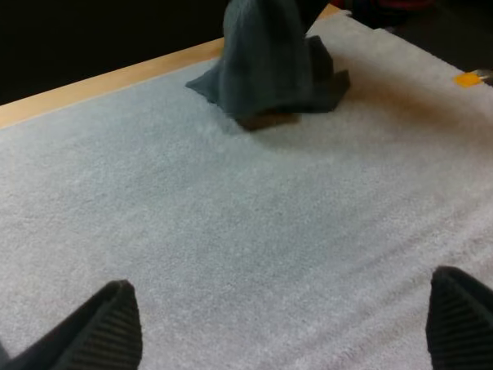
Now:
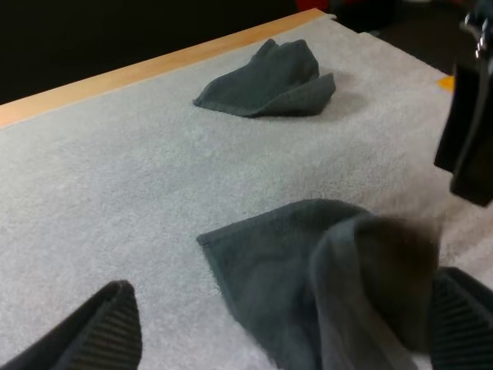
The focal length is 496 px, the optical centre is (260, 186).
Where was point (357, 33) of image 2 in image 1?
[373, 29]
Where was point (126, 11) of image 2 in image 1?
[140, 6]
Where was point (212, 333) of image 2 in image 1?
[225, 329]
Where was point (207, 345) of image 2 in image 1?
[220, 341]
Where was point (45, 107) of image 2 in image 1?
[60, 102]
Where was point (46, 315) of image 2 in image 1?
[61, 309]
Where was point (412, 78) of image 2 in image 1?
[428, 75]
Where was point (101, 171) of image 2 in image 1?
[116, 167]
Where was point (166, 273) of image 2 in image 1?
[180, 268]
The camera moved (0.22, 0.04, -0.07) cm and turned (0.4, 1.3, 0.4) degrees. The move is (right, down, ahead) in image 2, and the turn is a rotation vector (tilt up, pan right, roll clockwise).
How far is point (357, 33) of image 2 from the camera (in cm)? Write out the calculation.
Match in image 1: (373, 29)
Lens distortion: small
With the camera's turn undone = (373, 29) rotated by (-0.4, -1.3, -0.4) degrees = (360, 33)
Disparity in x = 360 - 357 = 3 px, too small to triangulate
Depth by eye ≈ 91.9 cm
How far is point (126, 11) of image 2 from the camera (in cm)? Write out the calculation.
Match in image 1: (140, 6)
Lens distortion: small
With the camera's turn undone = (140, 6) rotated by (-0.4, -1.3, -0.4) degrees = (127, 10)
Disparity in x = 127 - 126 = 1 px, too small to triangulate
Depth by eye ≈ 81.0 cm
